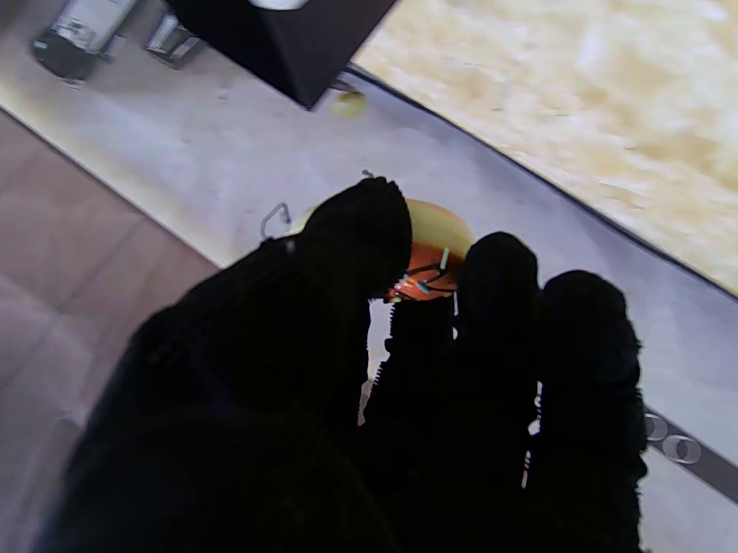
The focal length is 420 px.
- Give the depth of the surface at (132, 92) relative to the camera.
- 64 cm.
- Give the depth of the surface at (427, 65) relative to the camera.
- 44 cm.
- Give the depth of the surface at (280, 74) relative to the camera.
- 30 cm.
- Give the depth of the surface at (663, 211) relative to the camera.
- 41 cm.
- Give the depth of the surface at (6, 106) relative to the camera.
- 64 cm.
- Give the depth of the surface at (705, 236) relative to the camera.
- 40 cm.
